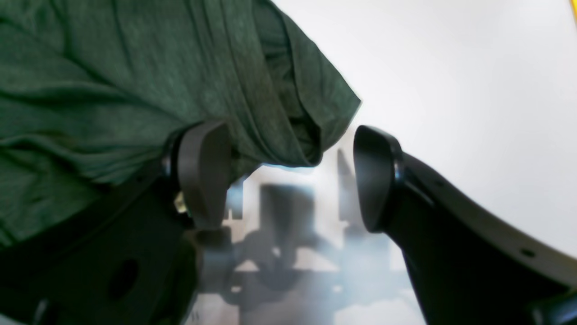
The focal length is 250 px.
**I want to know how far the t-shirt @ (112, 82) is from the camera. I need it in inches. A rough figure will do.**
5 in

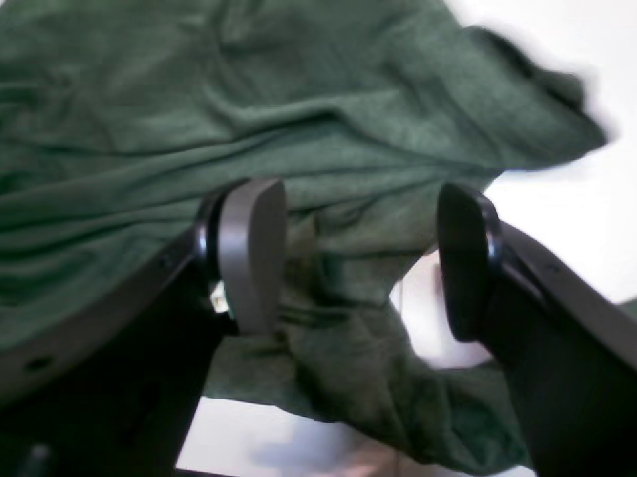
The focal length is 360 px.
**I want to know how far the spot at (523, 150) is from the camera. I need it in inches. A rough figure will do.**
6 in

